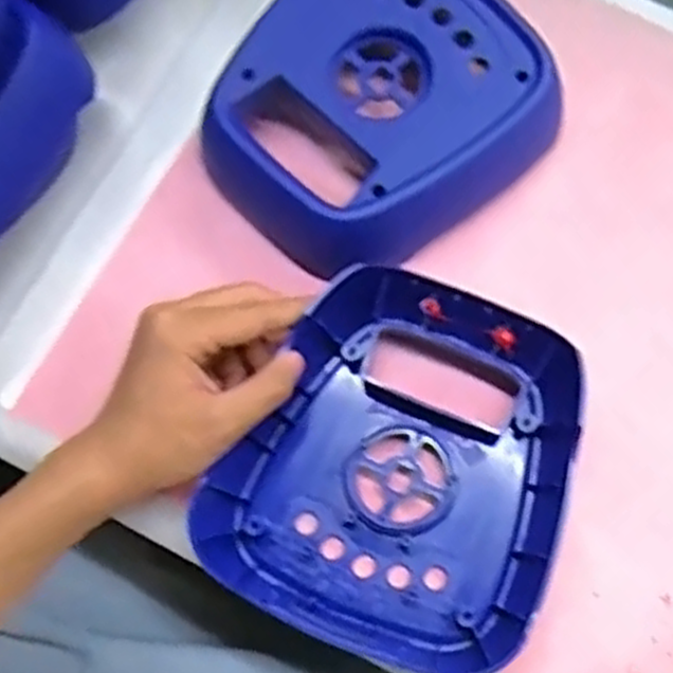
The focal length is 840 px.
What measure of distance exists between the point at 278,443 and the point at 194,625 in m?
0.21

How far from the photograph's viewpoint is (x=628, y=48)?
0.49 meters

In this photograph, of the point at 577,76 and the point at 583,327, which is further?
the point at 577,76

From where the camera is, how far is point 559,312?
454 mm

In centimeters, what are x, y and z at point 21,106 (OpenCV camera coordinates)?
(-15.2, -11.1, 44.5)

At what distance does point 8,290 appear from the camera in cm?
47.9

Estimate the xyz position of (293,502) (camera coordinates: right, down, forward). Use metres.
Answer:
(-0.021, 0.084, 0.422)

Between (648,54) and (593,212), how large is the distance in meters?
0.10

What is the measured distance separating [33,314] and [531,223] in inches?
10.99

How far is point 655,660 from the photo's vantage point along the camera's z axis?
1.269 feet

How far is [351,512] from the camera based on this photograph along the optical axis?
0.41 meters

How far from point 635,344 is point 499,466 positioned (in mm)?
101

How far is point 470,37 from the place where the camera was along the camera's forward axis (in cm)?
47.6

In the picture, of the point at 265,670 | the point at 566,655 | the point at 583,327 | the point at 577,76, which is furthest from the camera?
the point at 265,670

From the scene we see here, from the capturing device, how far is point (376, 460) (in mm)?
422

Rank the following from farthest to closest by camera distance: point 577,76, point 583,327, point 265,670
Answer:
point 265,670, point 577,76, point 583,327

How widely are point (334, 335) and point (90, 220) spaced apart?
16.9 cm

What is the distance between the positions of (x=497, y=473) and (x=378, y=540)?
7.0cm

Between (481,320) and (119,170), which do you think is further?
(119,170)

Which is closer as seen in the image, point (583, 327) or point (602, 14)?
point (583, 327)

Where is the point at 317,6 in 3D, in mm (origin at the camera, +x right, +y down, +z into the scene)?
(-8, -180, 490)

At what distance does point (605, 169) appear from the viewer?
18.66 inches

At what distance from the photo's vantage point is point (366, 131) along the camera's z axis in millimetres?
463
